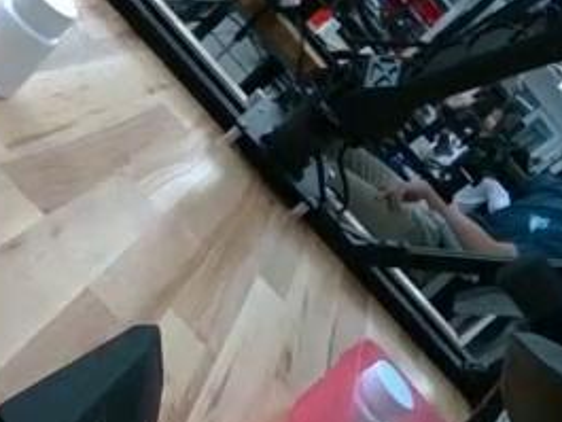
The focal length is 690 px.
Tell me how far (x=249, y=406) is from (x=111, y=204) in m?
0.159

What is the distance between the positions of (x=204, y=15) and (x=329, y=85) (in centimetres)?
150.6

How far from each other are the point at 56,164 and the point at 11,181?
51mm

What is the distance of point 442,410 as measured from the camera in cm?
71.5

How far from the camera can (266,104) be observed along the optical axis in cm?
81.3

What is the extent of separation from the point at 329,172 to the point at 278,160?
62 millimetres

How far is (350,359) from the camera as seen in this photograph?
431 mm

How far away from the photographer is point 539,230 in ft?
6.615

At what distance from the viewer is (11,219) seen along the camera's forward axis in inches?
14.20

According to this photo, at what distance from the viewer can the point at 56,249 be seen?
37.3 centimetres

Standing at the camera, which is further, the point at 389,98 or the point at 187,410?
the point at 389,98

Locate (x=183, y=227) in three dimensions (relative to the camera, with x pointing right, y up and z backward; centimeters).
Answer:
(-7.3, -1.3, -51.3)

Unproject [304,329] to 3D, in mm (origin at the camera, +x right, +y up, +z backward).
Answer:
(19, -98, -564)

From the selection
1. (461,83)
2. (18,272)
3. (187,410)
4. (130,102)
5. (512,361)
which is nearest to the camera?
(512,361)

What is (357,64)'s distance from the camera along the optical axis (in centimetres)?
71.1

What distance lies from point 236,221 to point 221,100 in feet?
0.641

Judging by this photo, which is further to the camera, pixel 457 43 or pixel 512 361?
pixel 457 43

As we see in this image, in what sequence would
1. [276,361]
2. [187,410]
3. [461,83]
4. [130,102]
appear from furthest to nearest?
1. [461,83]
2. [130,102]
3. [276,361]
4. [187,410]

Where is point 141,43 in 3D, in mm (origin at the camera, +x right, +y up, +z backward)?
(-146, 173, -723)

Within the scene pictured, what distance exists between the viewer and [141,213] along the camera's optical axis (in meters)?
0.477

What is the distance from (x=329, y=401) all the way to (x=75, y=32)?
395mm

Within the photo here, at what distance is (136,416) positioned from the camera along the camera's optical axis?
0.295ft

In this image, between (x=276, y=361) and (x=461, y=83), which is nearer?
(x=276, y=361)
